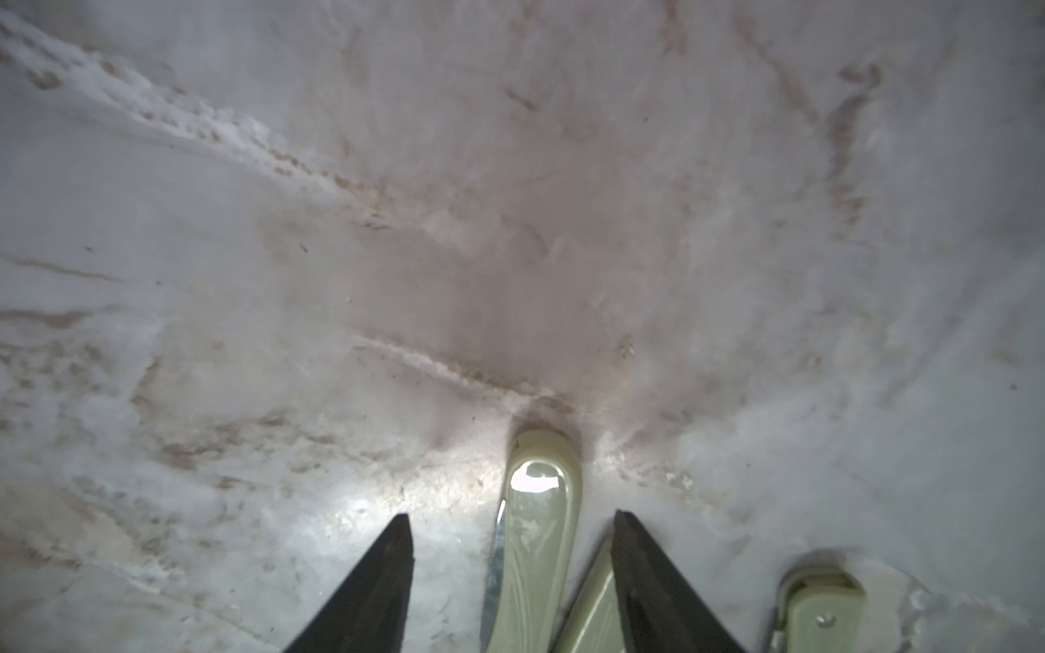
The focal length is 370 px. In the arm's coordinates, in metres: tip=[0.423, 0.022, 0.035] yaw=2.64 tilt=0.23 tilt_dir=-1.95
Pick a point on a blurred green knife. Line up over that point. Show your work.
Blurred green knife: at (536, 510)
Going straight down, the gripper lands at: (518, 509)
Gap right in the picture ≈ 0.005 m
Gap up in the picture ≈ 0.001 m
Picture right, in the arm's axes = (cos(yaw), sin(yaw)) = (cos(2.64), sin(2.64)) = (-0.877, 0.481)
Picture up, in the arm's axes = (-sin(yaw), cos(yaw)) = (-0.481, -0.877)
Move = gap right × picture right + gap up × picture up = 0.005 × (-0.877, 0.481) + 0.001 × (-0.481, -0.877) = (-0.005, 0.002) m
Target = tip + move = (0.423, 0.022) + (-0.005, 0.002) = (0.418, 0.024) m
Length of the move = √((-0.005)² + 0.002²) = 0.005 m
Already lined up (within 0.02 m)? 0.005 < 0.02, so yes
